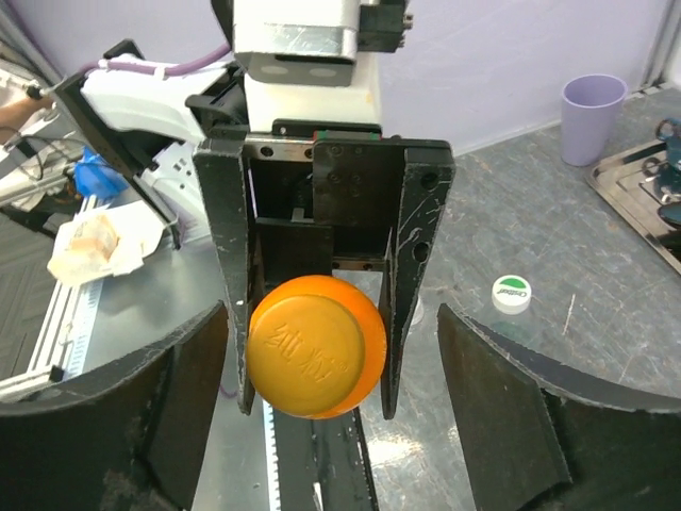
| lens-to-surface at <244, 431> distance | 59 cm |
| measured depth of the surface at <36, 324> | 210 cm |
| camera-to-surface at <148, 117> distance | 38 cm |
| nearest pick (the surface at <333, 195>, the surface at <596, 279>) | the surface at <333, 195> |
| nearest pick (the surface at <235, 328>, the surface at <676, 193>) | the surface at <235, 328> |
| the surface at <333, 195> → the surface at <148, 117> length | 27 cm |
